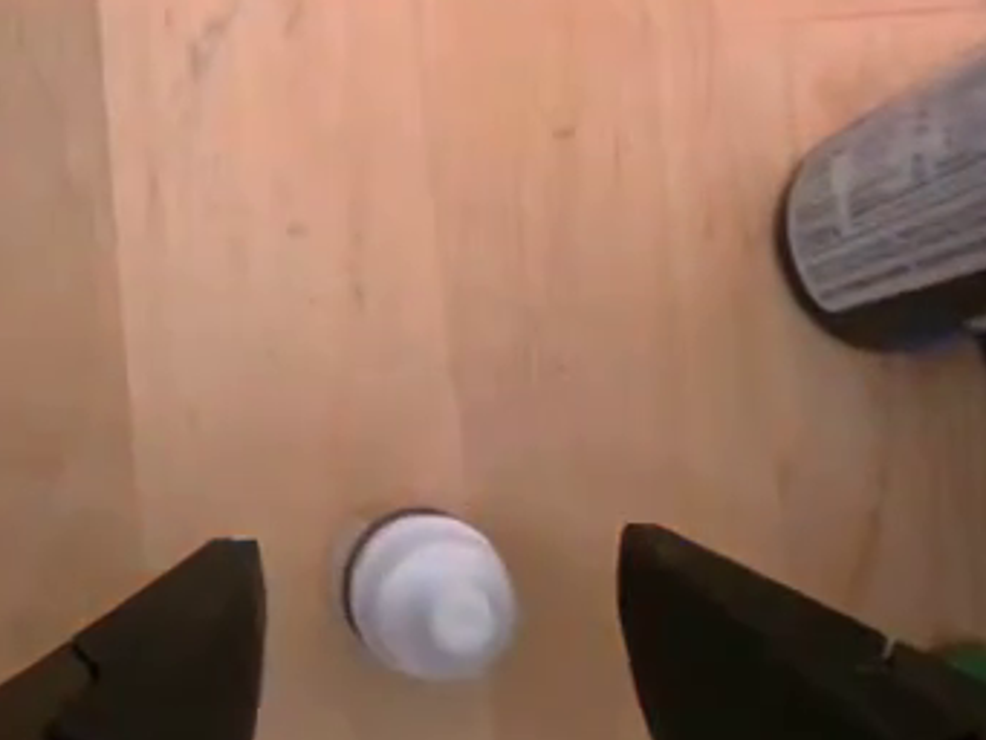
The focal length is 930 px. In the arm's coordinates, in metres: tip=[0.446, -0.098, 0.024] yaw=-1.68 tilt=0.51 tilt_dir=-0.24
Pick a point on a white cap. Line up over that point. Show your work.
White cap: pixel (432, 594)
Where the gripper would land: (449, 557)
Offset right in the image ≈ -0.003 m
Offset up in the image ≈ -0.003 m
Image right, in the arm's axes = (cos(yaw), sin(yaw)) = (cos(-1.68), sin(-1.68)) = (-0.109, -0.994)
Image up, in the arm's axes = (-sin(yaw), cos(yaw)) = (0.994, -0.109)
Move = offset right × image right + offset up × image up = -0.003 × (-0.109, -0.994) + (-0.003) × (0.994, -0.109) = (-0.003, 0.003) m
New position = tip + move = (0.446, -0.098) + (-0.003, 0.003) = (0.443, -0.095) m
Distance to move = √((-0.003)² + 0.003²) = 0.004 m
Lined up to begin with (within 0.02 m)? 0.004 < 0.02, so yes
